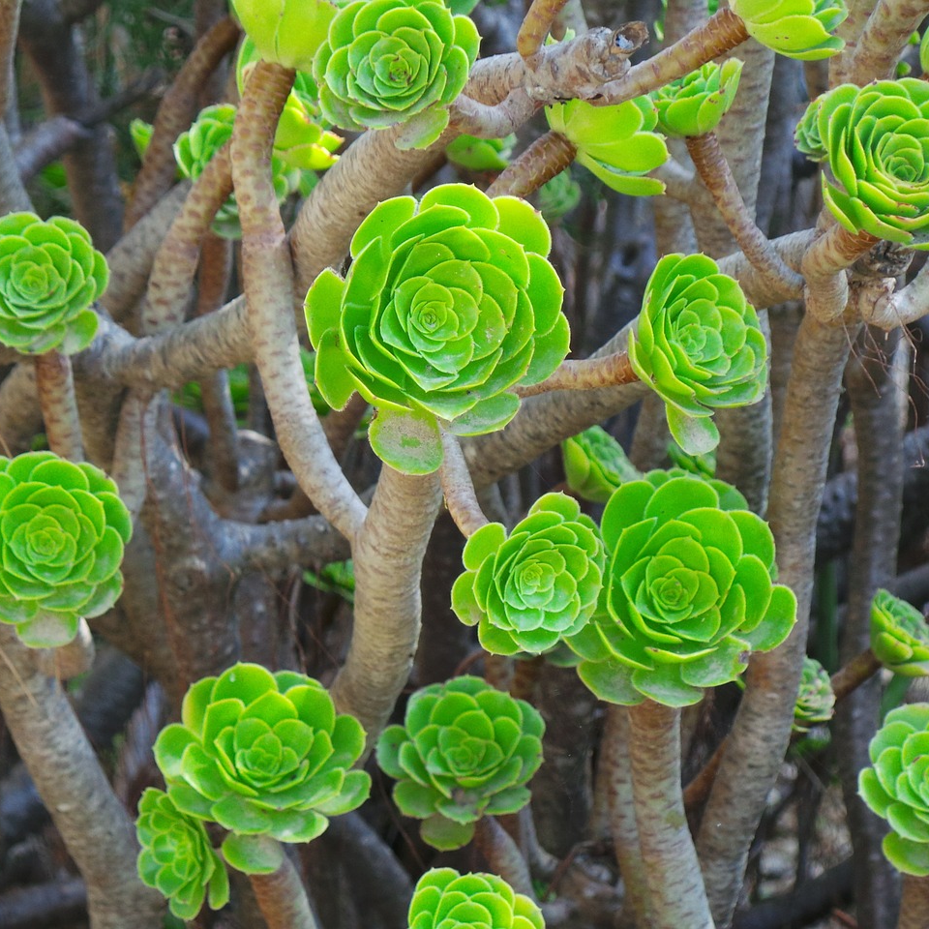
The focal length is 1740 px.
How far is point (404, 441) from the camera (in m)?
0.967
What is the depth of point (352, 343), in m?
0.946
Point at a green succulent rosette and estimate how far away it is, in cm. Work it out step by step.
Pixel: (438, 319)
Edge pixels: (369, 441), (515, 198)
Size in the image = √((515 - 369)² + (441 - 198)²) = 283 px
Physical size ≈ 15.5 cm
Distance = focal length × physical size / size in the image = 1740 × 15.5 / 283 = 95.3 cm
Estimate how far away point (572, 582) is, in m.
1.021
